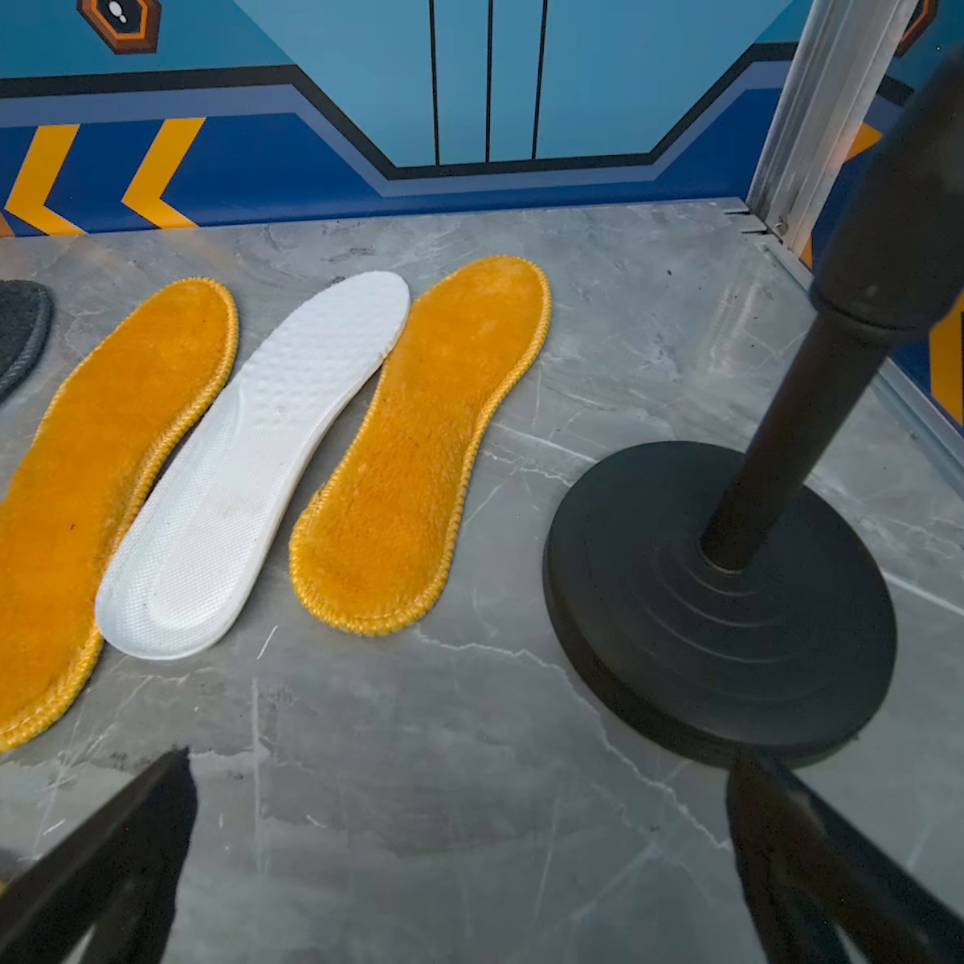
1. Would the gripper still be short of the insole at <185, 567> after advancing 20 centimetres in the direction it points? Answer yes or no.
No.
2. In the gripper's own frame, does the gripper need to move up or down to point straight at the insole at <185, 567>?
Down.
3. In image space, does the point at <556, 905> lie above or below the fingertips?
Below.
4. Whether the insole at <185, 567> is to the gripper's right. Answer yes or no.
No.
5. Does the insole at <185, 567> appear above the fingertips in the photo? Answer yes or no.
Yes.
